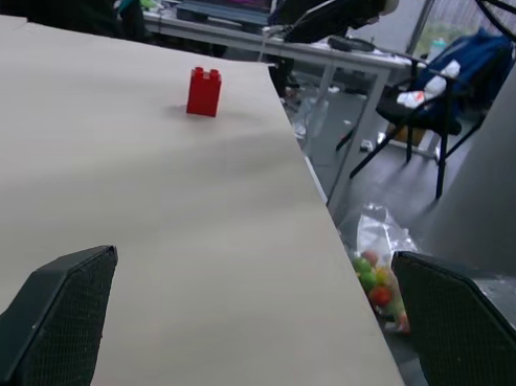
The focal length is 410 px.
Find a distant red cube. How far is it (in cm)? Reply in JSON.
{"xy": [204, 91], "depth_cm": 37.0}
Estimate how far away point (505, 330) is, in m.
0.07
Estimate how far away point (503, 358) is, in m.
0.06
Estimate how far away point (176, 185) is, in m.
0.26
